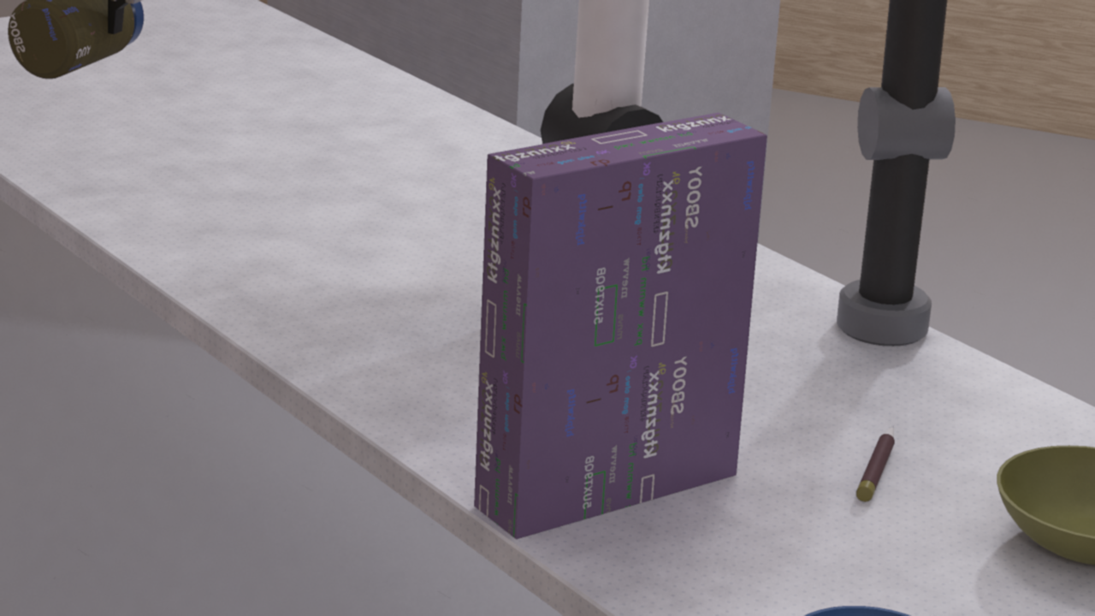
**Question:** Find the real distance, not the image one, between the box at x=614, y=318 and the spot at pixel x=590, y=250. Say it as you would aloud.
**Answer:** Six centimetres

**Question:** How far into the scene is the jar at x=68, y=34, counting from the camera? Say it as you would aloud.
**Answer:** One hundred sixty-three centimetres

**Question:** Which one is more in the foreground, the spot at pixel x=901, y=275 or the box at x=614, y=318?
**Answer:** The box at x=614, y=318

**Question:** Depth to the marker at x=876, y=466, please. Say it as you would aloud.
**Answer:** One hundred seventy-five centimetres

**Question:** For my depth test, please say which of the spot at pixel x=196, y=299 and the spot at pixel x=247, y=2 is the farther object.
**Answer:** The spot at pixel x=247, y=2

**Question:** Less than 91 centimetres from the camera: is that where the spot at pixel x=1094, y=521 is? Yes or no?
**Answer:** No

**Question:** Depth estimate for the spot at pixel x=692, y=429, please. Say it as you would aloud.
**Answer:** One hundred seventy-one centimetres

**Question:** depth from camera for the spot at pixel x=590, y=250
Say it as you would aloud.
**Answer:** One hundred fifty-eight centimetres

